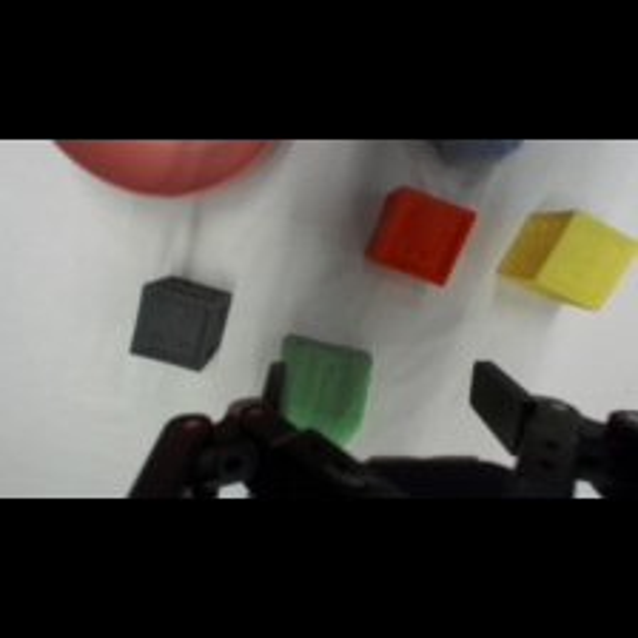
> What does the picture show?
A dark gripper reaches over a white surface with several colored blocks and part of a reddish round dish.
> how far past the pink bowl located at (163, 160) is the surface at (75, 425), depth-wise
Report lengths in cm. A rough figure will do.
approx. 6cm
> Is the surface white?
Yes, it is.
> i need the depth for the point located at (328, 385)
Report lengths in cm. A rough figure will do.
approx. 28cm
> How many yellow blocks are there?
Just one.
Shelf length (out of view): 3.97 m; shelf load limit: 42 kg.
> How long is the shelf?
The shelf is 3.97 m long.
